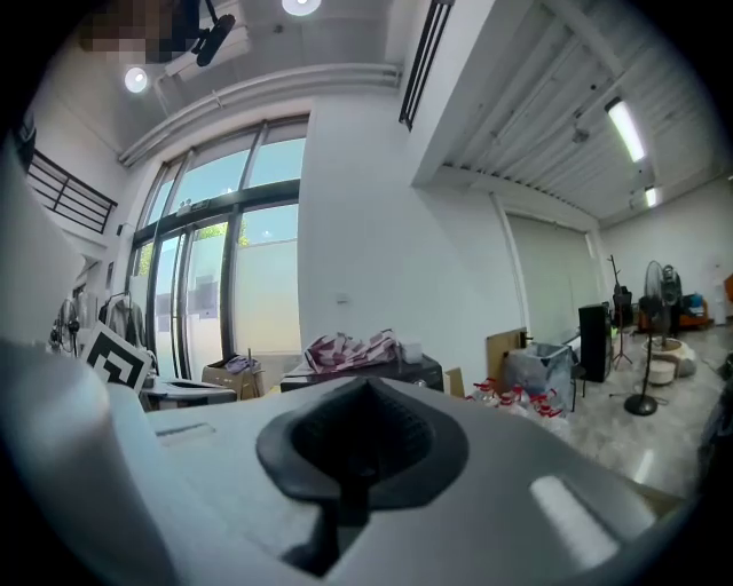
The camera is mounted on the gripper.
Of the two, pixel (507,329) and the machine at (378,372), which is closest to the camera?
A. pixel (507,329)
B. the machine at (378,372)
B

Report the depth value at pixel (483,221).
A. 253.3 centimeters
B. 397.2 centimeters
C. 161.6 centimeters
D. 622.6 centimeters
C

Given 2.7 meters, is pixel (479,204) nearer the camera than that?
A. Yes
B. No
A

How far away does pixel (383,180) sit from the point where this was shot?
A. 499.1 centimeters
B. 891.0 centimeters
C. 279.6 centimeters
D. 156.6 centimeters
D

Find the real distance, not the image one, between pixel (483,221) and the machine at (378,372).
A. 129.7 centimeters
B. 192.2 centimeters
B

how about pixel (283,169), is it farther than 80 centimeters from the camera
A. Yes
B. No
A

